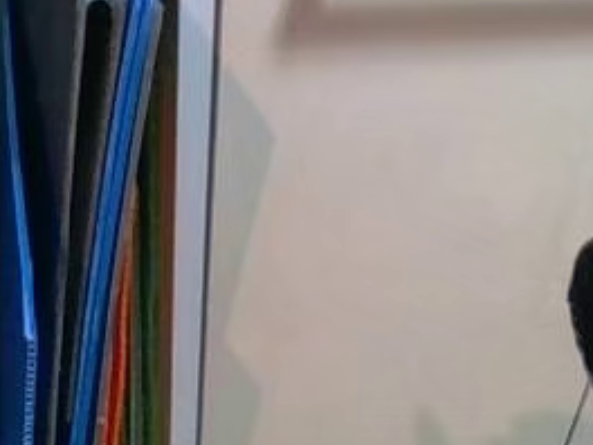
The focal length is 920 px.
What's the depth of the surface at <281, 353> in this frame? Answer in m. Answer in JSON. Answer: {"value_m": 0.596}
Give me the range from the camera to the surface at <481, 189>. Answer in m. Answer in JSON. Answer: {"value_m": 0.553}
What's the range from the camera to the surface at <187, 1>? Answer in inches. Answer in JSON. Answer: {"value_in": 17.0}
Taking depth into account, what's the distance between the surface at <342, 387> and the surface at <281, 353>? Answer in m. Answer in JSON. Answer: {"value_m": 0.061}
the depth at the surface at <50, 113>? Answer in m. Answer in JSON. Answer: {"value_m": 0.379}
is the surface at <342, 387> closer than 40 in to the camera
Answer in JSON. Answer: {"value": true}
